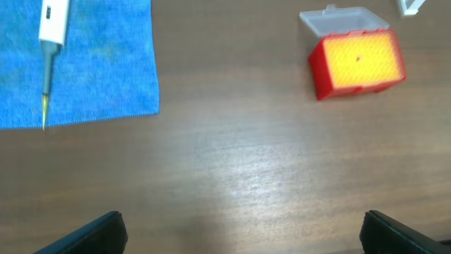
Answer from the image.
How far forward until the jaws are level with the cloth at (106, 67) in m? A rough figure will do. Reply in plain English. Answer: About 0.31 meters.
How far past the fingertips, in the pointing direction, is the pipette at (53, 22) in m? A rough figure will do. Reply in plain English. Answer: About 0.32 meters along the axis.
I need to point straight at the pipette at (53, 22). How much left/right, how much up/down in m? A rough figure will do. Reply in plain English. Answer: That's 0.30 meters to the left and 0.06 meters up.
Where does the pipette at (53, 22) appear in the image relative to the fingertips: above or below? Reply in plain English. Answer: The pipette at (53, 22) appears above the fingertips in the image.
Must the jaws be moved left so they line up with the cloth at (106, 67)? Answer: Yes.
